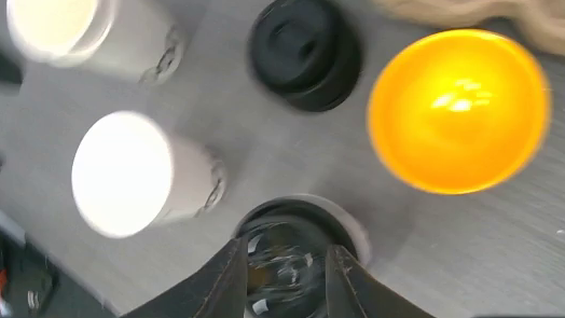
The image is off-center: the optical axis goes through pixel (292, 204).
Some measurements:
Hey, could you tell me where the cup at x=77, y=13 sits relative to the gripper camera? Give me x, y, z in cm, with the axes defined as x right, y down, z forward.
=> (-15.7, -13.9, 30.5)
